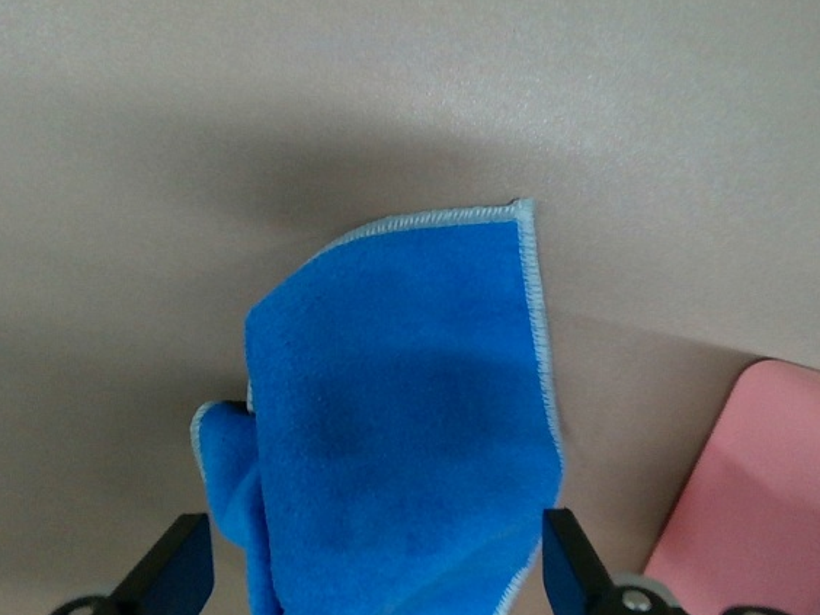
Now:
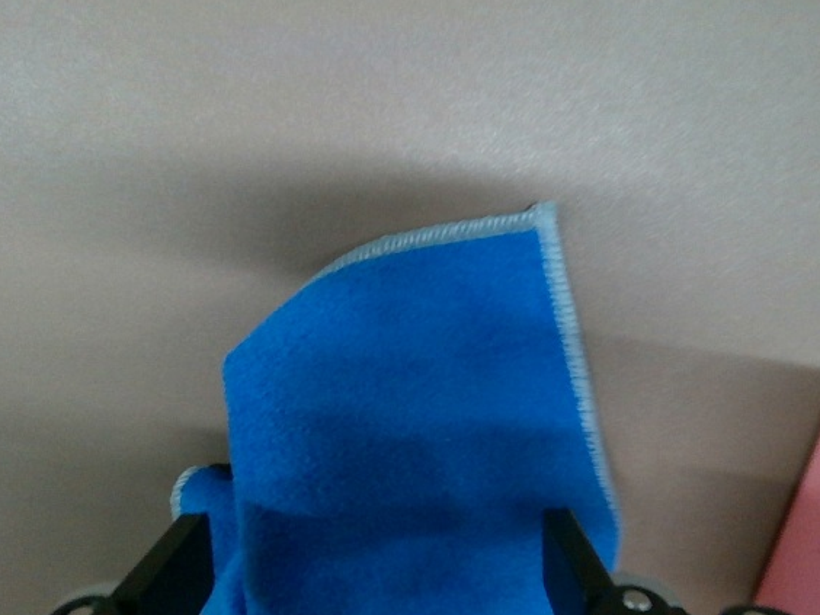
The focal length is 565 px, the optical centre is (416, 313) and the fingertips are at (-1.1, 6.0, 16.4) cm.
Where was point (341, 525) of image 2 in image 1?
[344, 452]
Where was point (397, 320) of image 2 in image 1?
[395, 288]
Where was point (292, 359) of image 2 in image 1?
[309, 316]
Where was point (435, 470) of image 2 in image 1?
[419, 413]
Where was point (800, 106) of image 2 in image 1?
[735, 137]
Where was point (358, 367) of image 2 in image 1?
[361, 325]
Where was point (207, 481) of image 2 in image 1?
[223, 414]
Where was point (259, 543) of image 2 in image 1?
[278, 461]
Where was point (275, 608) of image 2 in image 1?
[291, 511]
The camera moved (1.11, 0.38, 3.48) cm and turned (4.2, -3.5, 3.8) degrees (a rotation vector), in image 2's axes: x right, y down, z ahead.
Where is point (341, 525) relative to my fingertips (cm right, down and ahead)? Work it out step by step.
Same point in image 1: (344, 452)
Lens distortion: small
Corrected for the turn = (344, 452) rotated by (-4.2, 3.5, -3.8) degrees = (389, 499)
Parallax in x = 389 − 341 = 48 px
Pixels from centre = 389 − 416 = -27 px
Depth = (focal length × move right − pixels from centre × move ahead) ÷ parallax = (565 × 1.11 − (-27) × 3.48) ÷ 48 = (627.15 − (-93.96)) ÷ 48 = 721.11 ÷ 48 = 15.0 cm
Right of the camera = (x − centre x) × depth ÷ focal length = (341 − 416) × 15.0 ÷ 565 = -2.0 cm
Down from the camera = (y − centre y) × depth ÷ focal length = (525 − 313) × 15.0 ÷ 565 = 5.6 cm
From the fingertips = (right, down, depth) − fingertips = (-2.0, 5.6, 15.0) − (-1.1, 6.0, 16.4) = (-0.9, -0.4, -1.4) cm
Between the fingers? yes
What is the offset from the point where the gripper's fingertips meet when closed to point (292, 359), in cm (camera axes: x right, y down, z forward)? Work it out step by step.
Same point in image 1: (309, 316)
Lens distortion: small
Corrected for the turn = (309, 316) rotated by (-4.2, 3.5, -3.8) degrees = (346, 363)
Parallax in x = 346 − 292 = 54 px
Pixels from centre = 346 − 416 = -70 px
Depth = (focal length × move right − pixels from centre × move ahead) ÷ parallax = (565 × 1.11 − (-70) × 3.48) ÷ 54 = (627.15 − (-243.6)) ÷ 54 = 870.75 ÷ 54 = 16.1 cm
Right of the camera = (x − centre x) × depth ÷ focal length = (292 − 416) × 16.1 ÷ 565 = -3.5 cm
Down from the camera = (y − centre y) × depth ÷ focal length = (359 − 313) × 16.1 ÷ 565 = 1.3 cm
From the fingertips = (right, down, depth) − fingertips = (-3.5, 1.3, 16.1) − (-1.1, 6.0, 16.4) = (-2.4, -4.7, -0.3) cm
Between the fingers? no
